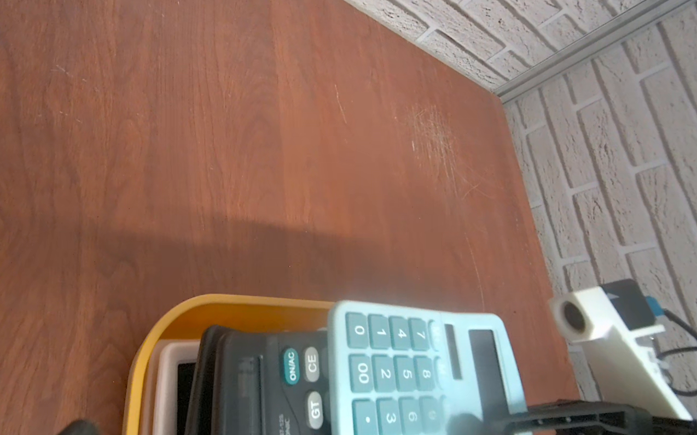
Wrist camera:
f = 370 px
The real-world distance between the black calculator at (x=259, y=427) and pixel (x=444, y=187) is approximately 49.1 cm.
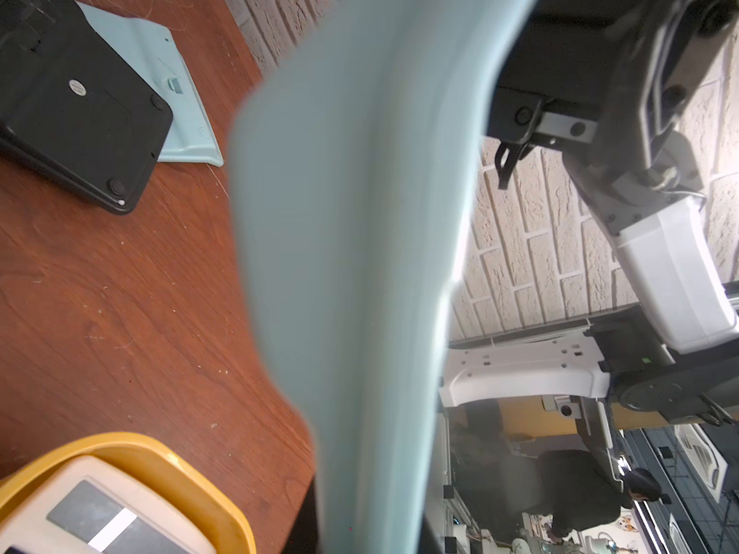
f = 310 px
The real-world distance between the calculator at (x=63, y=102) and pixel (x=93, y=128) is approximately 1.8 cm.
